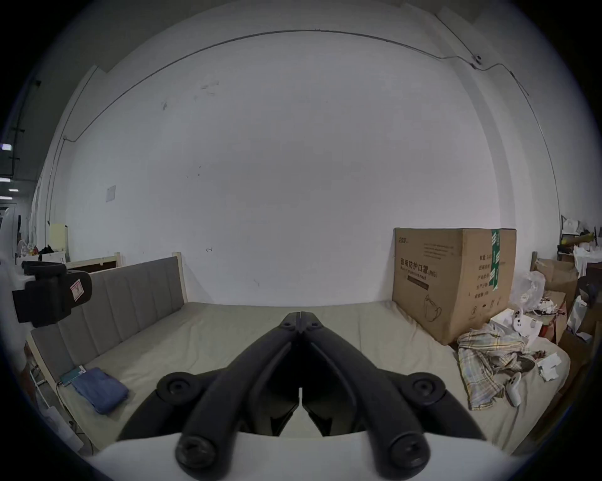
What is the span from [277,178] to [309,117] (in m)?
0.504

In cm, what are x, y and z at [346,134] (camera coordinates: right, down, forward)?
(31.1, -71.7, 104.0)

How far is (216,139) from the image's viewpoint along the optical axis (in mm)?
1077

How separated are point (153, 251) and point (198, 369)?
113.8 cm

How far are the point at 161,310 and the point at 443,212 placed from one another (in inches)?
79.33

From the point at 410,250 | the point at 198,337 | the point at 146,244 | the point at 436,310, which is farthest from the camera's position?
the point at 146,244

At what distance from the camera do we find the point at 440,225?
103.6cm

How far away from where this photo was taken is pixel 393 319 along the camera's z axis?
0.823 metres

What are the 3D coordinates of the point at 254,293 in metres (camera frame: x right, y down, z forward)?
(-0.308, 0.351, 1.126)

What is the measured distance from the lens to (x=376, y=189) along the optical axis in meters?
1.058

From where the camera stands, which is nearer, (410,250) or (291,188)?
(410,250)

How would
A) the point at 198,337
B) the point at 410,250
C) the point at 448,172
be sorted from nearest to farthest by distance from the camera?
the point at 198,337
the point at 410,250
the point at 448,172

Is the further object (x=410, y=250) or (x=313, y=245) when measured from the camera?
(x=313, y=245)

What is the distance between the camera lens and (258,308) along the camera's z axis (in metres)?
1.089

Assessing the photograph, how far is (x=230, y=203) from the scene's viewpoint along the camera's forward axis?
1.100 m

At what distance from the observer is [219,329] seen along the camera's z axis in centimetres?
78.7

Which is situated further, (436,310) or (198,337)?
(198,337)

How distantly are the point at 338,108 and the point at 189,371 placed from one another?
5.486ft

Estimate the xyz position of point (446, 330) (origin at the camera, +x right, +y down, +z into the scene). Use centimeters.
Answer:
(61.3, 37.8, 51.7)

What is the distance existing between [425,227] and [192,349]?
1524 mm

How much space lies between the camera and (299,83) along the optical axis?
1.030 m

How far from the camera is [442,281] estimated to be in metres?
0.601

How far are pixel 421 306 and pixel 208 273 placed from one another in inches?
52.21
